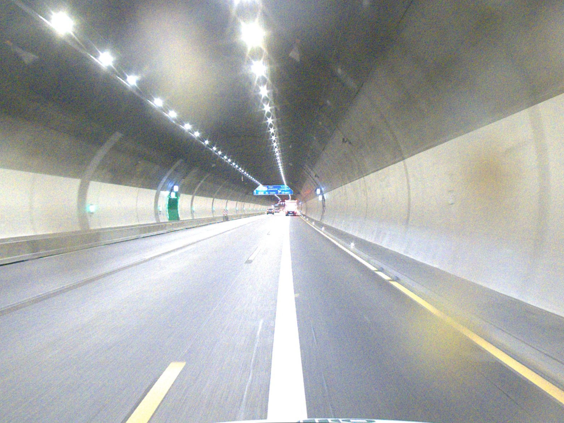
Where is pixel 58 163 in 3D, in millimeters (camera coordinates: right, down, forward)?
(-11935, -2466, 30786)

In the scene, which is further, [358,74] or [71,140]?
[71,140]

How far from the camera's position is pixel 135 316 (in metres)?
8.01

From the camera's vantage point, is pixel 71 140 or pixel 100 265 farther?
pixel 71 140

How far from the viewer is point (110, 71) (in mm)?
25528

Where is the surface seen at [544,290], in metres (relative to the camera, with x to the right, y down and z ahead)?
(3.93, 1.13, 8.40)

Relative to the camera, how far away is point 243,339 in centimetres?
675

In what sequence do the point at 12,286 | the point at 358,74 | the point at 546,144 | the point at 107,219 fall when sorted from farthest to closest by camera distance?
the point at 107,219 → the point at 358,74 → the point at 12,286 → the point at 546,144

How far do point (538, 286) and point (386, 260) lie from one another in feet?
26.1

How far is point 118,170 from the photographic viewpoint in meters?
40.8

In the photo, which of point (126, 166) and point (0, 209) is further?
point (126, 166)

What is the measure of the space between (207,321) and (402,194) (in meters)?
13.5

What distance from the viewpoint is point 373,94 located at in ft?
59.1

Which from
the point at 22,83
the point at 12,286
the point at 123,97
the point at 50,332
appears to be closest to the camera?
the point at 50,332

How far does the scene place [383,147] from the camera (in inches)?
847

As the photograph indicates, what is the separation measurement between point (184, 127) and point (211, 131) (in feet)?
19.2

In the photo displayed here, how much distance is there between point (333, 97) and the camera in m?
23.2

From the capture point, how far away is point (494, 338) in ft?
22.2

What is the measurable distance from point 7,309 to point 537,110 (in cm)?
852

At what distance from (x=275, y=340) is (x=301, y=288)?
4277 mm

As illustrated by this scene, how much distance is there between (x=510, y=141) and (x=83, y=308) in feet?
25.3

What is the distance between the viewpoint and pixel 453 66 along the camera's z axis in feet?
37.3

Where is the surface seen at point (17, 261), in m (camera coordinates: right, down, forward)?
(-7.16, 1.28, 15.66)
